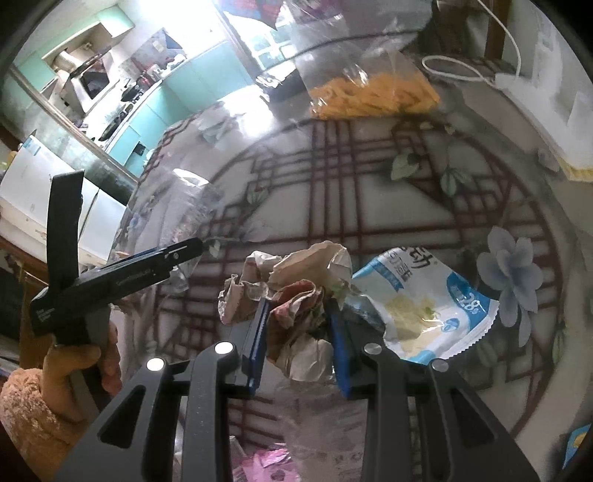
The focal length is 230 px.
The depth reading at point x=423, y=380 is 6.0 cm.
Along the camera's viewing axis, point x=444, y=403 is 4.5 cm out.
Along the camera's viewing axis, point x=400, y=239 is 16.6 cm out.
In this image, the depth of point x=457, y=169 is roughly 16.6 cm.
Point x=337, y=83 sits 21.6 cm from the camera.
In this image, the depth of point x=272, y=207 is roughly 22.5 cm.
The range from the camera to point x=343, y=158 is 21.8 cm.
